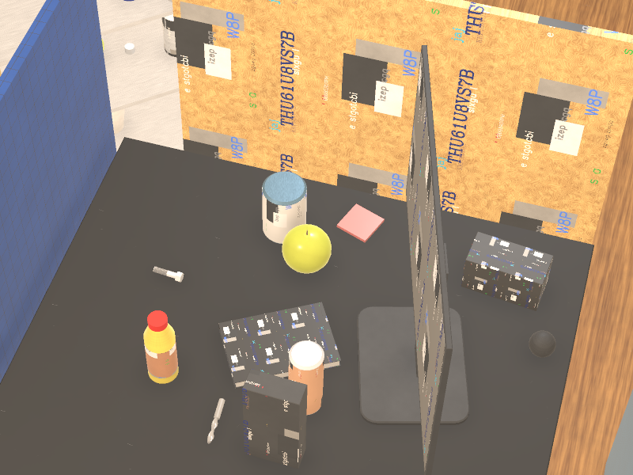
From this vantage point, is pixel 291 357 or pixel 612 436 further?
pixel 612 436

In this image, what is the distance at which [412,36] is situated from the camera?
8.464 ft

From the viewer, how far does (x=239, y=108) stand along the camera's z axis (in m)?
2.86

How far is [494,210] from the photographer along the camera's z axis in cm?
288.0

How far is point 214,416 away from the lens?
218.2 centimetres

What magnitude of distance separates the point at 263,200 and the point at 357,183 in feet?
2.00

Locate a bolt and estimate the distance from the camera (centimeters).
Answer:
[169,274], 234.6 centimeters

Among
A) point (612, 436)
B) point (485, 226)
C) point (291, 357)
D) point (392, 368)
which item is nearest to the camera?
point (291, 357)

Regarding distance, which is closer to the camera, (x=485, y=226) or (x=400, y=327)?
(x=400, y=327)

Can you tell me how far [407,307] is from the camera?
2.32 metres

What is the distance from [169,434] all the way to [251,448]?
0.13 meters

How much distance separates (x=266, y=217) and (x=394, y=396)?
382 mm

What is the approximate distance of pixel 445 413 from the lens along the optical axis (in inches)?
86.29

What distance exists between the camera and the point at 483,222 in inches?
96.25

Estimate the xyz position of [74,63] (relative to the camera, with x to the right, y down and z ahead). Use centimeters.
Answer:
(-39.0, -28.0, 229.0)

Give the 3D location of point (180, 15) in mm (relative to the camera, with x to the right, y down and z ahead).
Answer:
(-260, -423, 2705)

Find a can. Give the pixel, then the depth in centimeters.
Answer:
(283, 204), 232.1 centimeters

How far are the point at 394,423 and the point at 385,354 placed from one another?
0.13 m

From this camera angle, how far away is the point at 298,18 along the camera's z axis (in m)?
2.62
